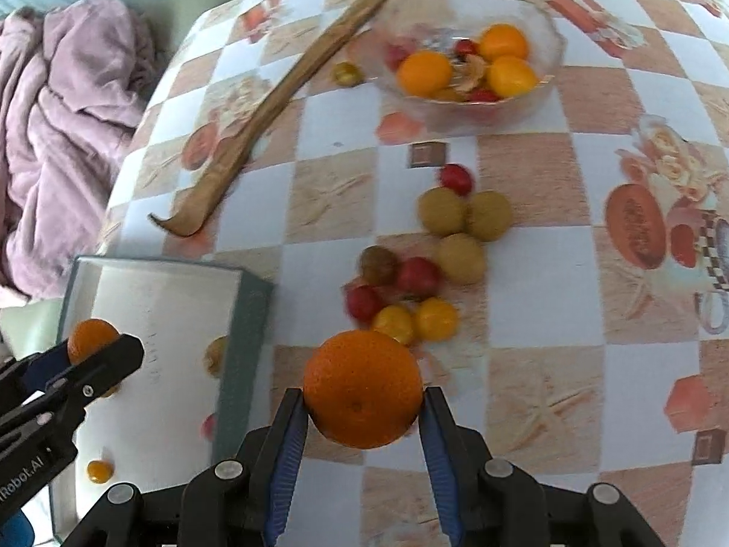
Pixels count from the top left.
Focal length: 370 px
[request] Trimming a strip off just one side edge, which side, left or right, would you crop to cut out the long wooden back-scratcher but keep the bigger orange seen at 362,380?
[reply] Left.
[request] Would the test x > width / 2 evaluate to true for the long wooden back-scratcher?
[reply] No.
[request] Which wording, farther from or closer to, turns 'the bigger orange seen at 362,380 is ___ the lens than the long wooden back-scratcher' into an incorrect statement?
[reply] Farther from.
[request] Dragging both straight at the camera, does the long wooden back-scratcher reach it after the bigger orange seen at 362,380?
[reply] Yes.
